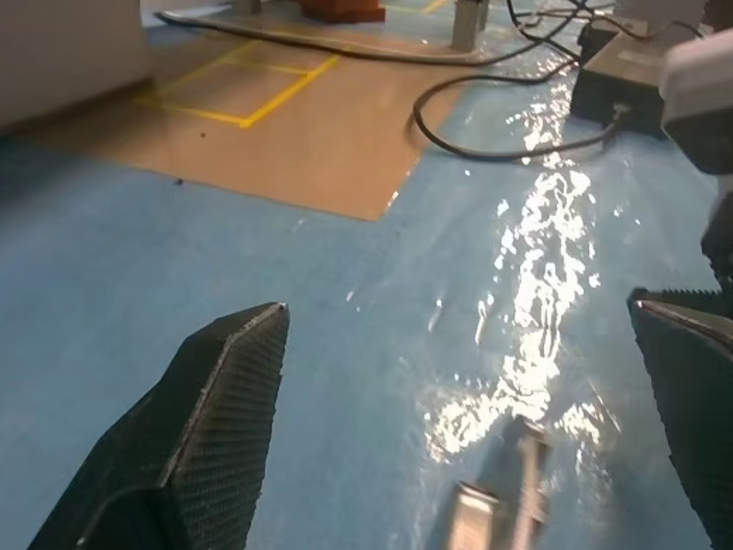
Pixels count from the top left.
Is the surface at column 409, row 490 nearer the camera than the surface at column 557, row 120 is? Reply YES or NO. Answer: YES
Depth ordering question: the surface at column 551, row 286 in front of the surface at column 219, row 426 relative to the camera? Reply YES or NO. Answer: NO
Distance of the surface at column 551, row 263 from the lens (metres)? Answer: Estimated at 0.333 metres.
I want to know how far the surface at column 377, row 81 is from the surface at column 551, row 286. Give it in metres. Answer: About 0.350 metres apart.
